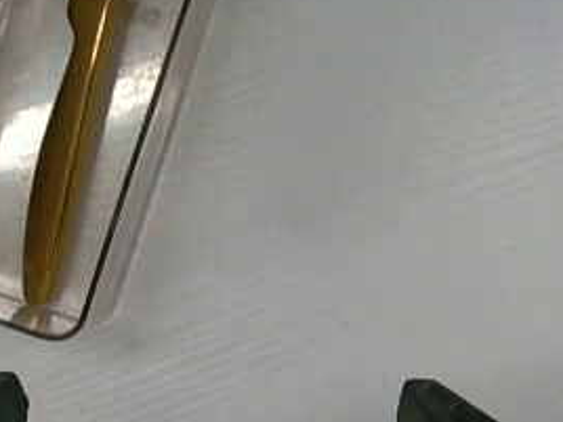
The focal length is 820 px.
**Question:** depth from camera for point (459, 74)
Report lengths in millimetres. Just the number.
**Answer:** 309

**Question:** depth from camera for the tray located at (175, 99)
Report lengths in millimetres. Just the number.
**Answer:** 303

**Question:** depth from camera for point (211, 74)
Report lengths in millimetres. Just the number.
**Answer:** 305

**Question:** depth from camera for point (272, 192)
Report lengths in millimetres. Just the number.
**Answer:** 303

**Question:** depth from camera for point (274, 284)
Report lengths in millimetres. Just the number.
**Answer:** 301

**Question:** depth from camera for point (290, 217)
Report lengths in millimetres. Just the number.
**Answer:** 303

